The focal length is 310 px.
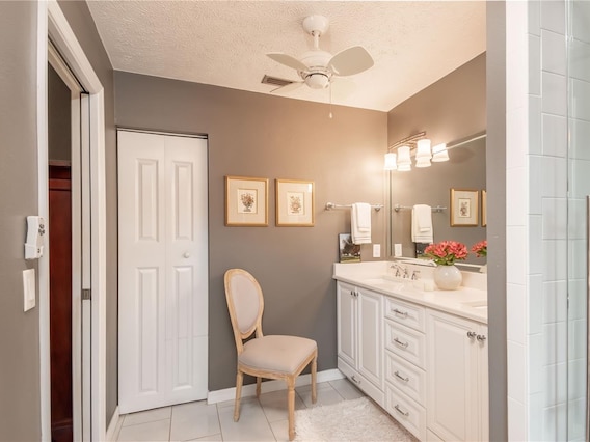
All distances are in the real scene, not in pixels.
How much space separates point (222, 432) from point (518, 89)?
248 centimetres

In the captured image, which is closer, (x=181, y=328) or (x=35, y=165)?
(x=35, y=165)

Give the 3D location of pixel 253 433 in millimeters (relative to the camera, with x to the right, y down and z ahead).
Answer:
(-272, 1413, 2071)

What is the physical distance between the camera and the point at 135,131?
2386 mm

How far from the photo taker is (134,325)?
7.74 feet

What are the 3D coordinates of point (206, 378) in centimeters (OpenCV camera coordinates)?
(-72, 127, 252)

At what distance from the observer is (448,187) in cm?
235

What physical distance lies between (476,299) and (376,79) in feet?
5.69

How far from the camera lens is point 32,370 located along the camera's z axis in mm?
949

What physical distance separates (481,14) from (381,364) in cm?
224

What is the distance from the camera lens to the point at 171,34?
1886 mm

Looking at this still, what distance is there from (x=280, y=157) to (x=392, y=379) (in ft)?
6.22

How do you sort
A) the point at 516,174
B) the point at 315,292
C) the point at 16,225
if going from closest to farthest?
the point at 16,225, the point at 516,174, the point at 315,292

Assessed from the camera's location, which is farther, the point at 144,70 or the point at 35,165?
the point at 144,70

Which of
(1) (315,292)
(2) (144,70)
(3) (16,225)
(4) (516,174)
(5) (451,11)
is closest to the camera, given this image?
(3) (16,225)

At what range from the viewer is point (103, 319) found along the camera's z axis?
5.94 ft

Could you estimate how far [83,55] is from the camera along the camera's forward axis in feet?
4.87

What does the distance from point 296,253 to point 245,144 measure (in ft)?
3.36

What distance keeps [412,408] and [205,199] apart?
2065 millimetres

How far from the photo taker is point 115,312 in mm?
2267

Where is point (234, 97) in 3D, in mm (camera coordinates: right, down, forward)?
(-500, -1025, 2570)

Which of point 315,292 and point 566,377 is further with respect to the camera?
point 315,292

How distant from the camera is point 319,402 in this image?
2.41m
